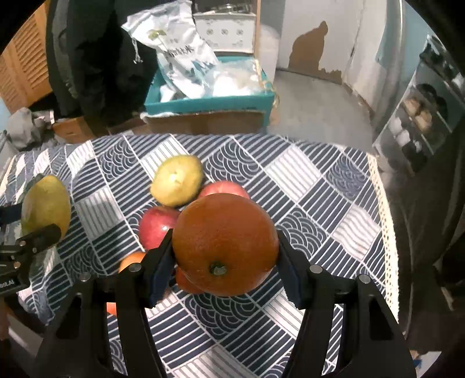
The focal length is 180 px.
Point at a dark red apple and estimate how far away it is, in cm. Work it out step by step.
Position in the image: (220, 187)
Edges: (202, 189), (244, 189)
Span in the image = 244 - 202 = 42 px
Real span ≈ 5.1 cm
Depth = focal length × real span / span in the image = 180 × 5.1 / 42 = 21.9 cm
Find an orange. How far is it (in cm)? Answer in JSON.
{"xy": [225, 239], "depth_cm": 7.9}
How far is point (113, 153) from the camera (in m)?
0.29
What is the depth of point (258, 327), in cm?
17.0
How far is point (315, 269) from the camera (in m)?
0.07
